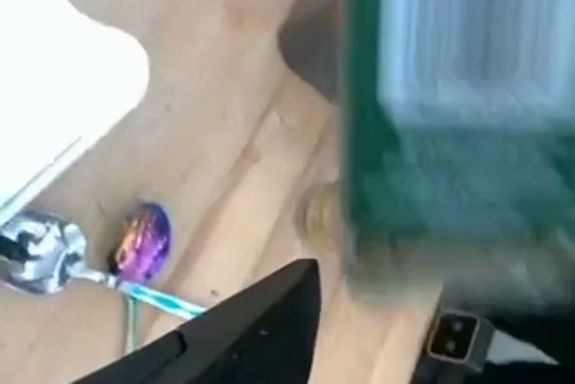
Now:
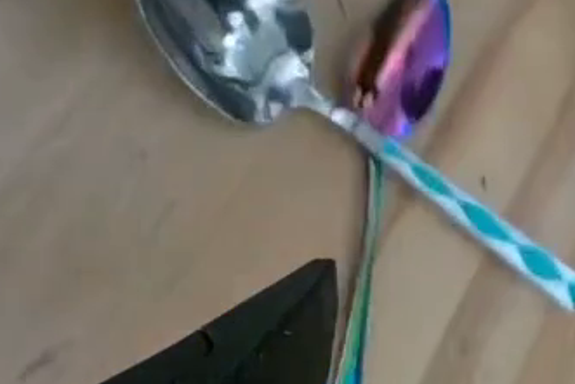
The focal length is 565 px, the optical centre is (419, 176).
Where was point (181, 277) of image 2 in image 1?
[11, 381]
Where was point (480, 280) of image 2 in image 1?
hidden
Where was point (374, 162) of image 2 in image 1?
[130, 298]
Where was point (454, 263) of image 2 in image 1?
hidden
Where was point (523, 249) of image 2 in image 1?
hidden
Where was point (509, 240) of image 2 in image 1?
hidden
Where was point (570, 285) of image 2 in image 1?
hidden
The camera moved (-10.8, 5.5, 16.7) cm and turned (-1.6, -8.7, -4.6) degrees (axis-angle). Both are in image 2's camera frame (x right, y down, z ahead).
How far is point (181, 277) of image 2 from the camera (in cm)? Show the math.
Match in image 1: (11, 381)
Lens distortion: too large to triangulate
Estimated depth ~ 15.2 cm
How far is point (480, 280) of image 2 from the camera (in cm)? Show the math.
Match in image 1: hidden, so can't triangulate
Estimated depth ~ 21.7 cm
